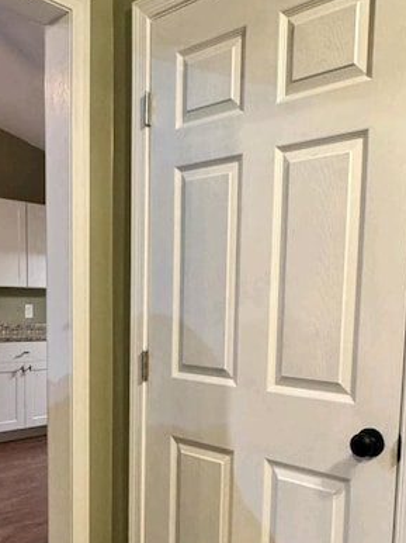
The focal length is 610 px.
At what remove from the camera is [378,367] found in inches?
51.5

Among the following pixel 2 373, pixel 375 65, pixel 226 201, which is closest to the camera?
pixel 375 65

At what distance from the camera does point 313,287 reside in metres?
1.43

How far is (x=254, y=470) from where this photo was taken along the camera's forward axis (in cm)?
152

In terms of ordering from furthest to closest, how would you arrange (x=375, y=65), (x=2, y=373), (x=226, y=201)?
(x=2, y=373) → (x=226, y=201) → (x=375, y=65)

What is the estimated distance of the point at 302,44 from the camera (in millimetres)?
1490

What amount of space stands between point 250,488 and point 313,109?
3.06 ft

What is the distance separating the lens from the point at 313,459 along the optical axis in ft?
4.58

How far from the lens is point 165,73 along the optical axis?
1790 mm

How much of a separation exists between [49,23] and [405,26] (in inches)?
42.0

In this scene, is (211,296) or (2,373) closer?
(211,296)

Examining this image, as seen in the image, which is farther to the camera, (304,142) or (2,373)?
(2,373)

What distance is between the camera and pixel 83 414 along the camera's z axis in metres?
1.84

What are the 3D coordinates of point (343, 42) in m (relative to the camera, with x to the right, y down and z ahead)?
(0.30, -0.48, 1.42)

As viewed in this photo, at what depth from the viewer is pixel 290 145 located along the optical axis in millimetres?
1493

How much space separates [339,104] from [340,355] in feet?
1.80

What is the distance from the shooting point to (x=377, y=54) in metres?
1.36

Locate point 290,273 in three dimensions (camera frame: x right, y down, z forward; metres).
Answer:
(0.21, 0.01, 1.47)

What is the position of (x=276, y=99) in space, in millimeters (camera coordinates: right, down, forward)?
(171, -394, 1530)

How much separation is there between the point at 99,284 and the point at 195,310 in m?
0.40

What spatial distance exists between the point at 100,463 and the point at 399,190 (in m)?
1.23

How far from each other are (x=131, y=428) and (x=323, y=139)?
3.26 ft
